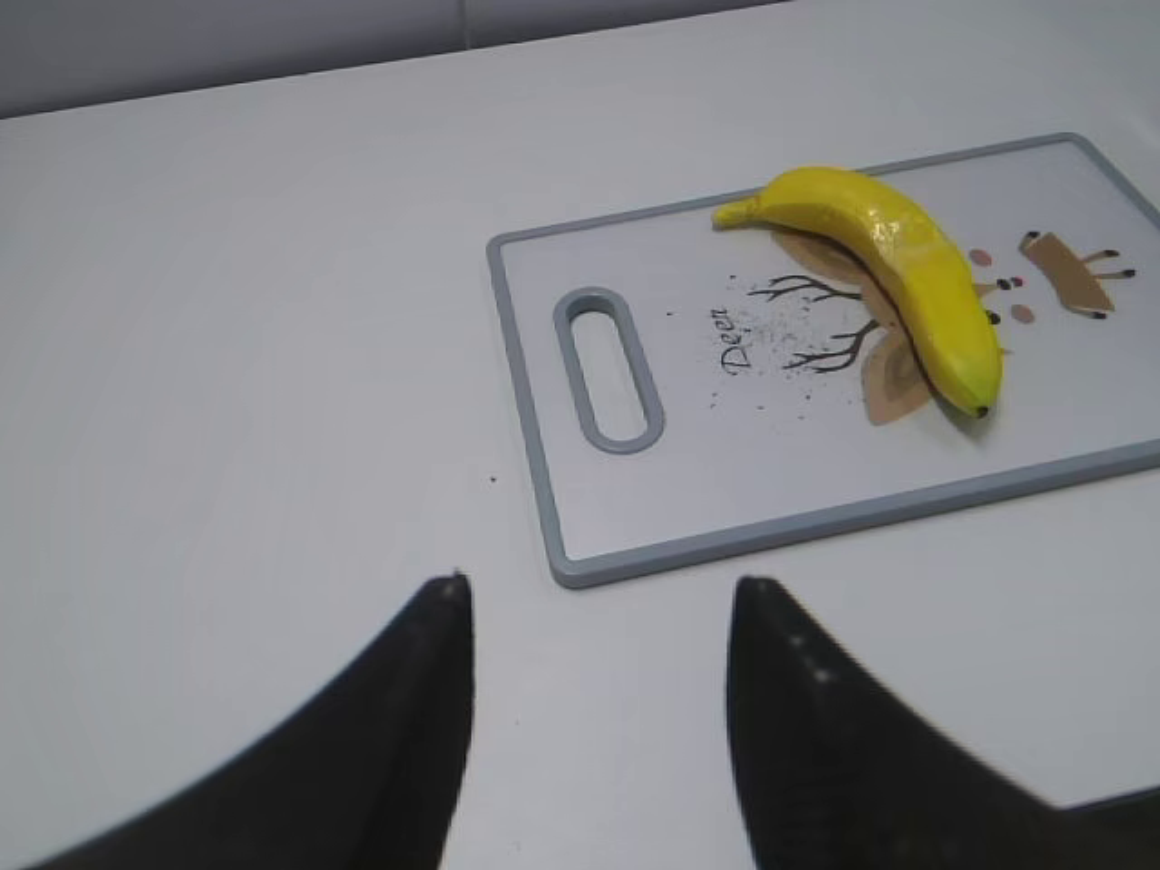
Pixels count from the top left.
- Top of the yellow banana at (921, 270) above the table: 0.038 m.
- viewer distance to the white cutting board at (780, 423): 0.416 m.
